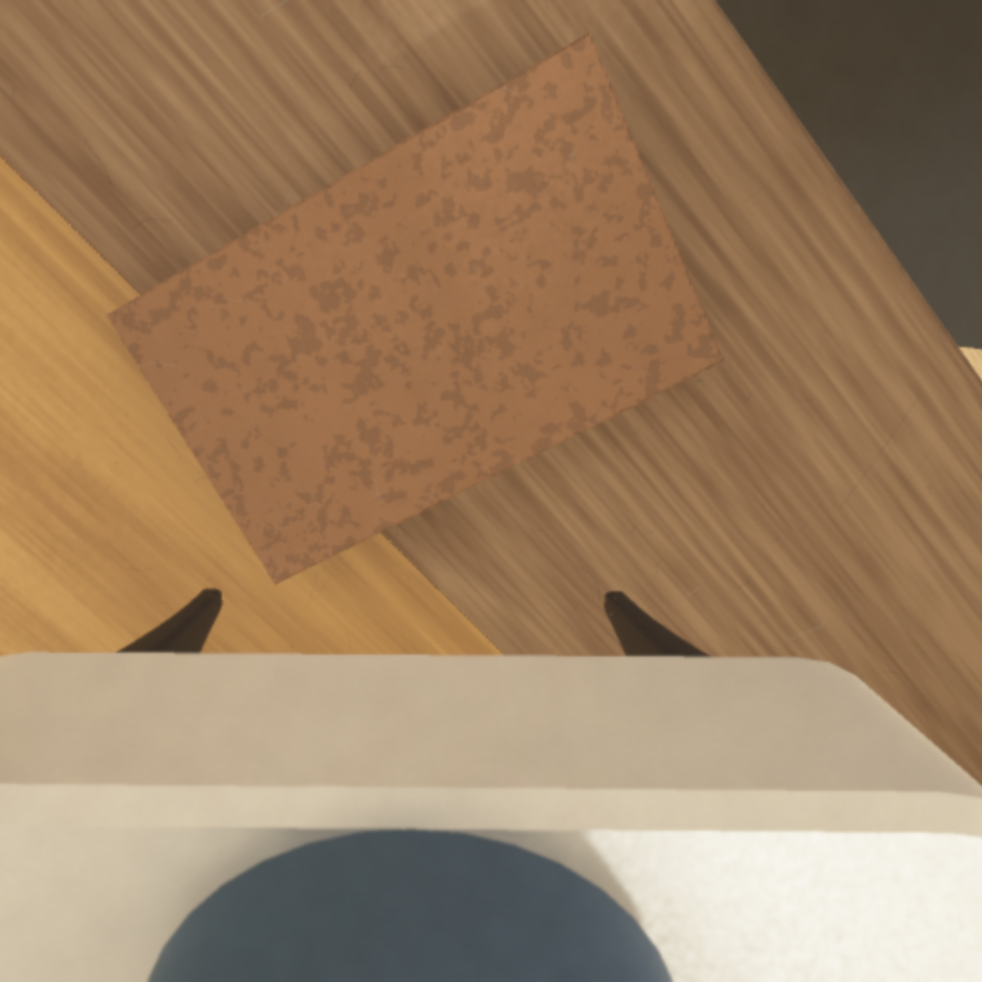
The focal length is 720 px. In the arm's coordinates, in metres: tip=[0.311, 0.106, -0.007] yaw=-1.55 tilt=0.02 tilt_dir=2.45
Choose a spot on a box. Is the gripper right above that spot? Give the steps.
Box: pixel (426, 319)
Spot straight below the gripper: (416, 493)
Offset right in the image ~ 0.002 m
Offset up in the image ~ 0.056 m
Image right, in the arm's axes = (cos(yaw), sin(yaw)) = (cos(-1.55), sin(-1.55)) = (0.021, -1.000)
Image up, in the arm's axes = (-sin(yaw), cos(yaw)) = (1.000, 0.021)
Move = offset right * image right + offset up * image up = 0.002 * (0.021, -1.000) + 0.056 * (1.000, 0.021) = (0.056, -0.001) m
Target = tip + move = (0.311, 0.106) + (0.056, -0.001) = (0.367, 0.105) m
Distance to move = sqrt(0.056**2 + (-0.001)**2) = 0.056 m
Lined up (within 0.02 m)? 0.056 >= 0.02, so no
